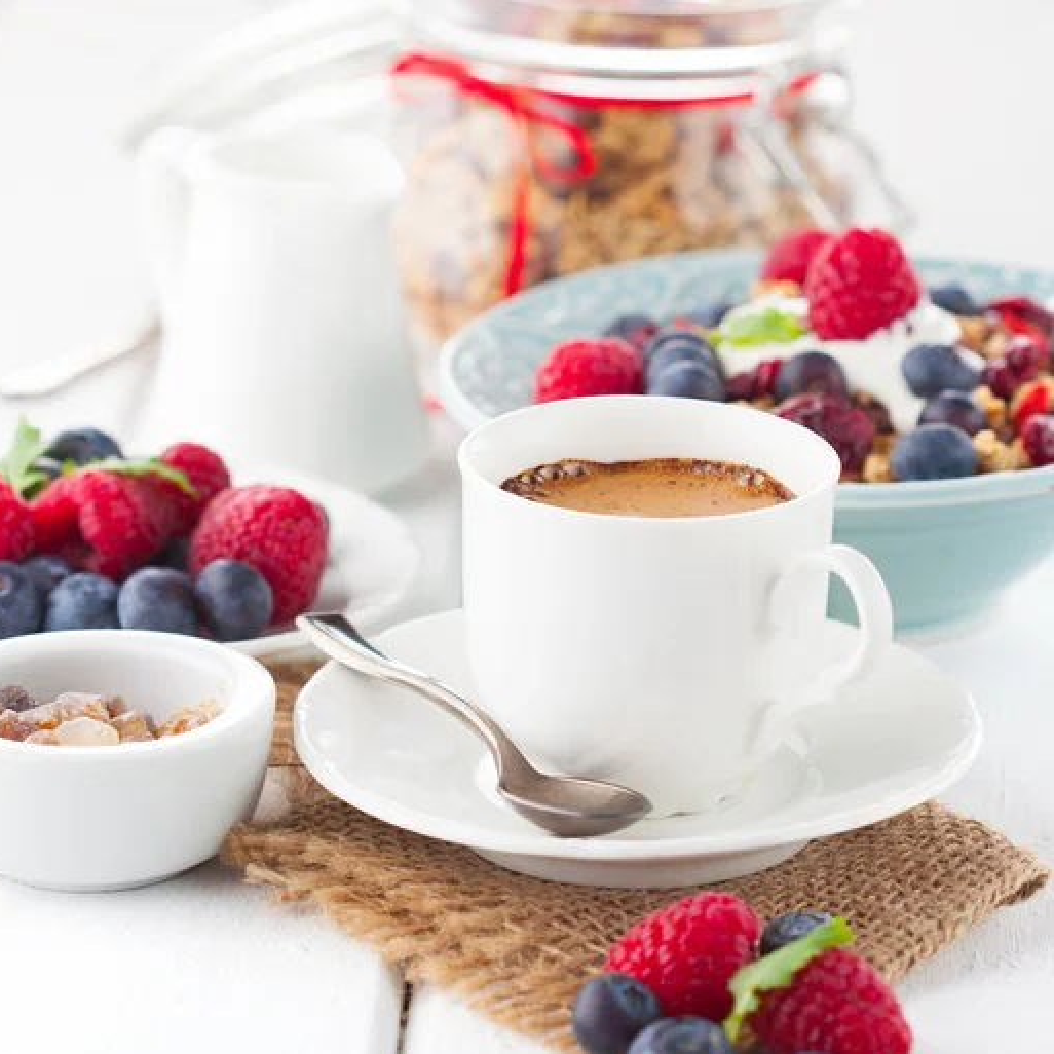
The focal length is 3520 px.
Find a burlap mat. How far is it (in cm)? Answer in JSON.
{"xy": [568, 923], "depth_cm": 61.6}
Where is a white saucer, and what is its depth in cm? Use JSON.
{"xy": [676, 851], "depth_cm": 60.6}
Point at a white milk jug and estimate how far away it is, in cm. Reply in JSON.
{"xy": [282, 303], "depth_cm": 82.4}
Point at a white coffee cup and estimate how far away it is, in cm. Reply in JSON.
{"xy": [656, 598], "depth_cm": 61.3}
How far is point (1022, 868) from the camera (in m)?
0.635
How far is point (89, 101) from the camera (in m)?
1.143
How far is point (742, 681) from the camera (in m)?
0.624
